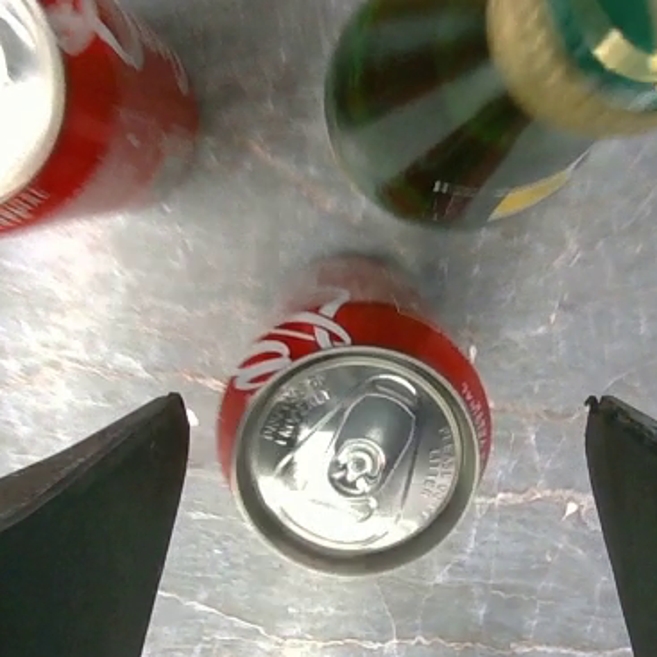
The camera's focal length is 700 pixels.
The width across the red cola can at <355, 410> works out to 6 centimetres.
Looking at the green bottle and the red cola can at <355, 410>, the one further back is the red cola can.
